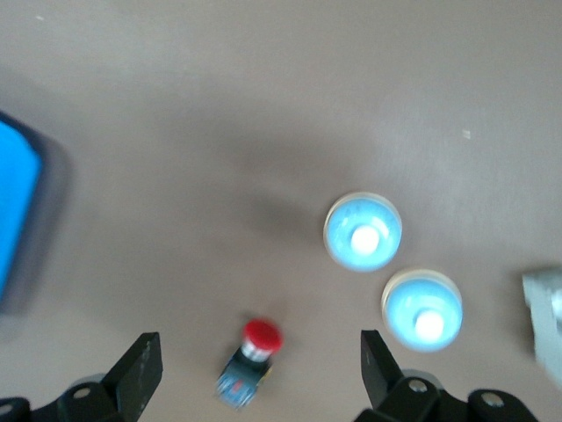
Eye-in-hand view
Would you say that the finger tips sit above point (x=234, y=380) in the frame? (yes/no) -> yes
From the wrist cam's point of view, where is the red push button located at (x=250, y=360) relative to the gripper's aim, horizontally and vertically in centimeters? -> left: 1.7 centimetres, down: 9.1 centimetres
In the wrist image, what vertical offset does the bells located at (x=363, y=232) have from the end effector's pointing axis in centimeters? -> up: 3.4 centimetres
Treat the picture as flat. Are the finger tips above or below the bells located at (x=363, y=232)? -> below
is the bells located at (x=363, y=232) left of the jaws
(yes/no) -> no
